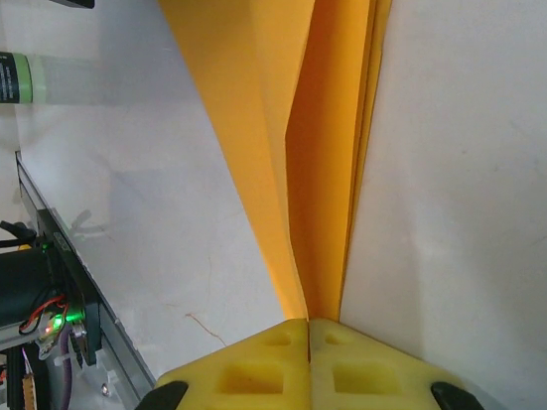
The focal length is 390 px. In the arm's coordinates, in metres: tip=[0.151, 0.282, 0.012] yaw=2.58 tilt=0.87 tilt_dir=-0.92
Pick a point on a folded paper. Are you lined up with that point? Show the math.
Folded paper: at (317, 131)
Where the gripper would land if lowered straight down: (322, 334)
Gap right in the image ≈ 0.002 m
Gap up in the image ≈ 0.050 m
Image right, in the arm's axes = (cos(yaw), sin(yaw)) = (cos(2.58), sin(2.58)) = (-0.846, 0.533)
Image up, in the arm's axes = (-sin(yaw), cos(yaw)) = (-0.533, -0.846)
Move = gap right * image right + gap up * image up = 0.002 * (-0.846, 0.533) + 0.050 * (-0.533, -0.846) = (-0.028, -0.041) m
New position = tip + move = (0.151, 0.282) + (-0.028, -0.041) = (0.123, 0.241) m
Distance to move = sqrt((-0.028)^2 + (-0.041)^2) = 0.050 m
Lined up (within 0.02 m)? 0.050 >= 0.02, so no
